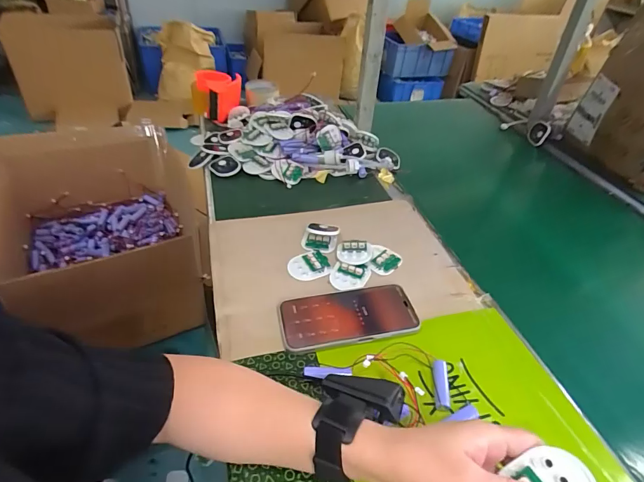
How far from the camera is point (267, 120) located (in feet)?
2.50

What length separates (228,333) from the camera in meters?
0.44

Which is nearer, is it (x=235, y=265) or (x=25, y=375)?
(x=25, y=375)

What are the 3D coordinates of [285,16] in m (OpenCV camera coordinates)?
(-0.235, -1.450, 2.470)

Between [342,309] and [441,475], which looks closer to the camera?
[441,475]

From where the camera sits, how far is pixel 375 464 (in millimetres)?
274

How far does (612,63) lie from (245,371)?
89.3 cm

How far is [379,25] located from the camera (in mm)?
670

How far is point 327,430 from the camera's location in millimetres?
290

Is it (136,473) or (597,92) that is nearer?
(597,92)

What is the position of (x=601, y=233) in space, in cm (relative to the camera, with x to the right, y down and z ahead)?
(55.5, -1.6, 76.3)

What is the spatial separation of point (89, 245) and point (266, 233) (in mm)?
455

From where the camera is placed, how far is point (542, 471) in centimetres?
26.3

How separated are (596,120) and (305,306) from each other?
76.0 cm

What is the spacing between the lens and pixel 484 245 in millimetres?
1014

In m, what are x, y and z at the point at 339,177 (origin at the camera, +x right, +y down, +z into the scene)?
(0.033, -0.119, 0.720)

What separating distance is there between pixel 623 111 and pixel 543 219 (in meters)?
0.26

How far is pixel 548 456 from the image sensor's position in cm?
26.3

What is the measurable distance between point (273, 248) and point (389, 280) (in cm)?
17.1

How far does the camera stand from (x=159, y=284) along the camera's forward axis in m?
0.63

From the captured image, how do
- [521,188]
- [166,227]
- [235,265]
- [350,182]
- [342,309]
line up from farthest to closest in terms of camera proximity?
[521,188], [166,227], [350,182], [235,265], [342,309]

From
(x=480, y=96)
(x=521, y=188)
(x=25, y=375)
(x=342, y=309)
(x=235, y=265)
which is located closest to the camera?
(x=25, y=375)

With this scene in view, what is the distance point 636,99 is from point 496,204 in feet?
1.24
